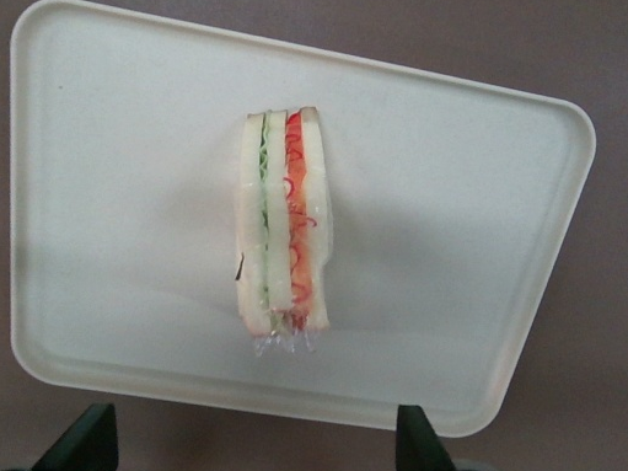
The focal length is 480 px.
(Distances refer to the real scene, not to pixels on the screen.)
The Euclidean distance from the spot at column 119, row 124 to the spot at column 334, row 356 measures 0.23 m.
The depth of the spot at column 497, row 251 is 0.35 m.
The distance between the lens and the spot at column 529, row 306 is 0.36 m.
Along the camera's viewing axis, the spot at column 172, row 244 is 0.33 m out.
